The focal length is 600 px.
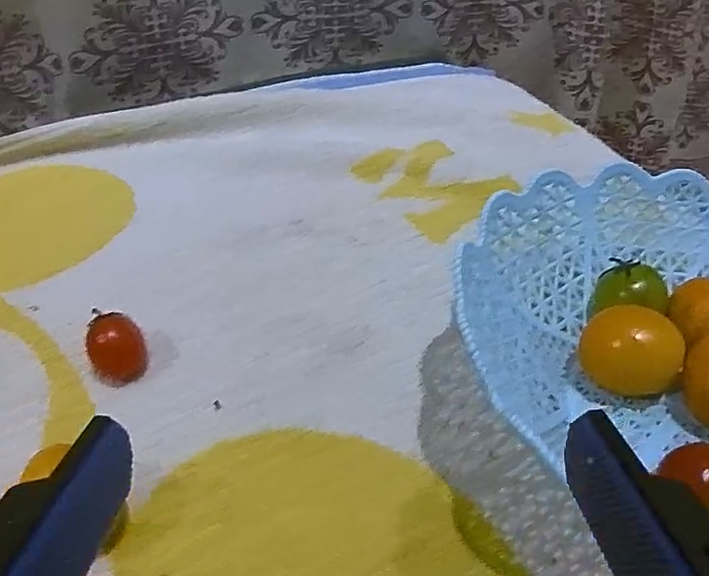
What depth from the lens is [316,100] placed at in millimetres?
402

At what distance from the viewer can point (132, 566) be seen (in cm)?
18.3

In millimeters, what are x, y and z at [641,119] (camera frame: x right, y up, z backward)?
(315, 180, -588)

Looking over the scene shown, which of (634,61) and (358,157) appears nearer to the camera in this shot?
(358,157)

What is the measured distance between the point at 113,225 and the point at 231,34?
0.240 m

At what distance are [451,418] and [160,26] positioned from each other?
38.8 centimetres

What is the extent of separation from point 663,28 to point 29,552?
2.129 feet

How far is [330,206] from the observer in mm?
326

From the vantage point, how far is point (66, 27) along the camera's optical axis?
406mm

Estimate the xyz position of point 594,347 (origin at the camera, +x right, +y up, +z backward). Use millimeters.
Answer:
(93, -24, -220)

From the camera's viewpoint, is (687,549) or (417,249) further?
(417,249)

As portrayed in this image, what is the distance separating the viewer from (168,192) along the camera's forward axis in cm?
34.9

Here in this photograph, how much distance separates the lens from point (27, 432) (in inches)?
8.65

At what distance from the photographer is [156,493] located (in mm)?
206

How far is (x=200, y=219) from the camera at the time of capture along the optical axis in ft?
1.072

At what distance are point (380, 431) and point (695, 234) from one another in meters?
0.186

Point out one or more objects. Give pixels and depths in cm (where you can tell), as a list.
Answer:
- small red tomato (116, 346): 23.5 cm
- small orange fruit (42, 461)
- towel (276, 273): 29.2 cm

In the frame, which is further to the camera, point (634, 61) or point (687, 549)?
point (634, 61)
